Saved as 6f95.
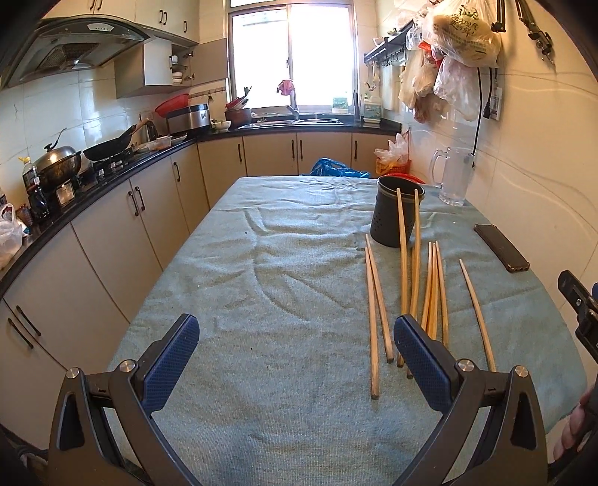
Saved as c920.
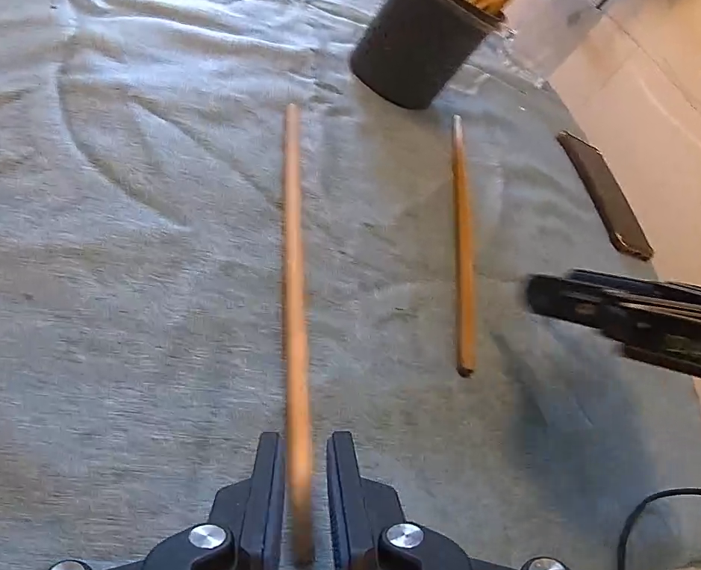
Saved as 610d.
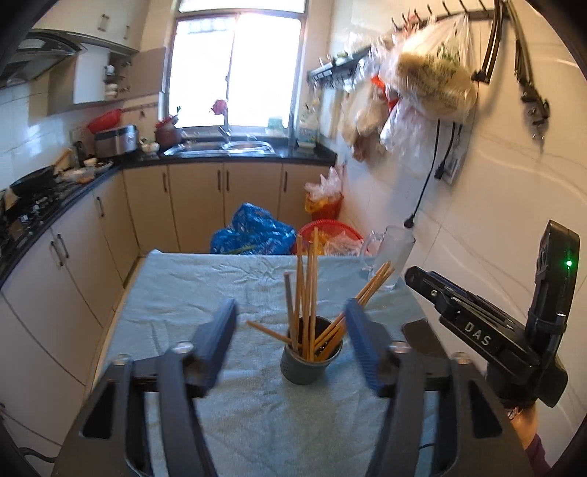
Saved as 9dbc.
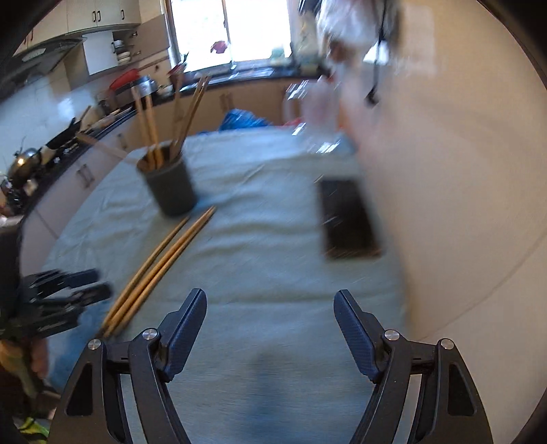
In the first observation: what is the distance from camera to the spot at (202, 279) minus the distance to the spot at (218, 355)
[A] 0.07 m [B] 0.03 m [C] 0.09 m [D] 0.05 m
C
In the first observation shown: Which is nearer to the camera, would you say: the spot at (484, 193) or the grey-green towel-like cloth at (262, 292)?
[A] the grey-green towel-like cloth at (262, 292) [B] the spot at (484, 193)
A
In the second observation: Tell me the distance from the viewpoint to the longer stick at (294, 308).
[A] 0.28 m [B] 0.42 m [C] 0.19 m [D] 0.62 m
C
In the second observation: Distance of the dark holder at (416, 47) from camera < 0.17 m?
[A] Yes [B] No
B
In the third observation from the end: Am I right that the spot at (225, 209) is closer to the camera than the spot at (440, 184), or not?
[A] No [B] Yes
B
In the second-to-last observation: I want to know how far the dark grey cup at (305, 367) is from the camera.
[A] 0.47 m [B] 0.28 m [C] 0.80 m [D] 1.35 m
B
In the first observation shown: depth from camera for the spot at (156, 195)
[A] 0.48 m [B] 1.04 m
B
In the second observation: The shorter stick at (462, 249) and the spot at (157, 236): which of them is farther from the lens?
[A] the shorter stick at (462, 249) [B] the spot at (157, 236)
A
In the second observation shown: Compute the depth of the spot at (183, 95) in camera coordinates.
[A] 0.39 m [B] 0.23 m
B
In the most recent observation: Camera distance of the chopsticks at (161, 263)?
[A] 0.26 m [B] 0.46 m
A
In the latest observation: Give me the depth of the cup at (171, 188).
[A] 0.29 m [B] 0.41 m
A
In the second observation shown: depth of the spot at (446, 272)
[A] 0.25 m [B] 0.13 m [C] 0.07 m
A
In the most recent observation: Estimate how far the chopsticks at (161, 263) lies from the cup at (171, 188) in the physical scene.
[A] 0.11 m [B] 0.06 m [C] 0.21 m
A
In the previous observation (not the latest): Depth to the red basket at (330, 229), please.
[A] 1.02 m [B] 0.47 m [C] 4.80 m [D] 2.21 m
A
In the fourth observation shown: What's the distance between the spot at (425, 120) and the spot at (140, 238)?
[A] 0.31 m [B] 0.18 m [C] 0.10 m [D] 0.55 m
D
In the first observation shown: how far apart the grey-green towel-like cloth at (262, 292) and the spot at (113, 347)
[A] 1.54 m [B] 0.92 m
B
